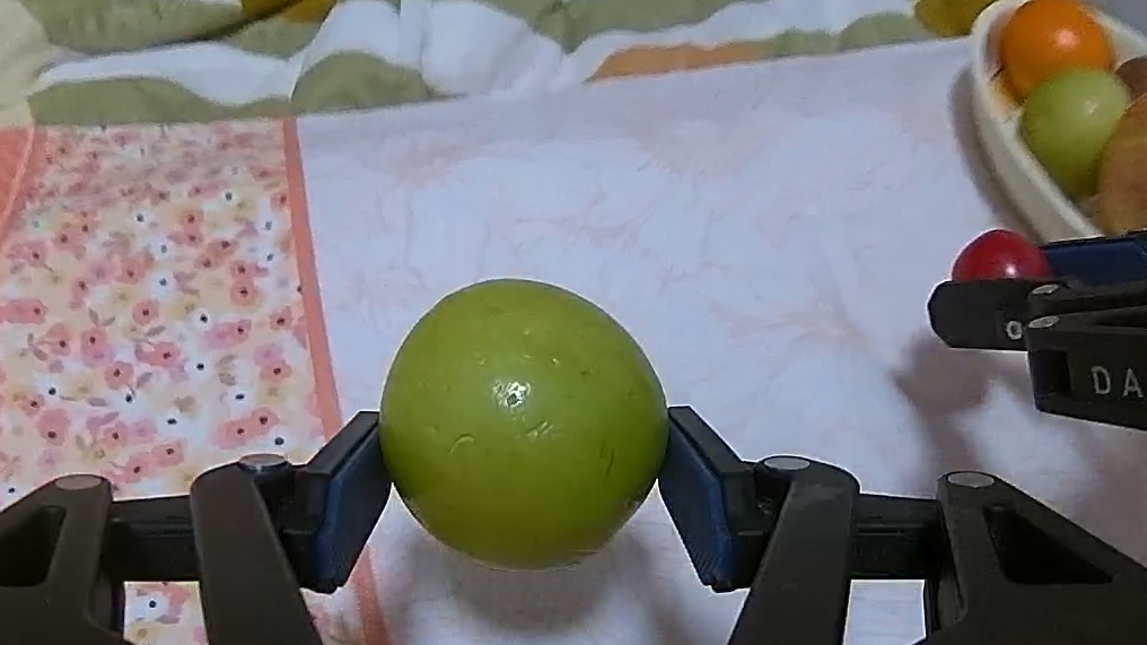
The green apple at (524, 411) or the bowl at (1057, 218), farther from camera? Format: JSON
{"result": "bowl"}

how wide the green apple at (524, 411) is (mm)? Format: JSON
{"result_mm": 47}

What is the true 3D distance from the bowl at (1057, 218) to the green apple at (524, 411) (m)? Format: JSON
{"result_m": 0.251}

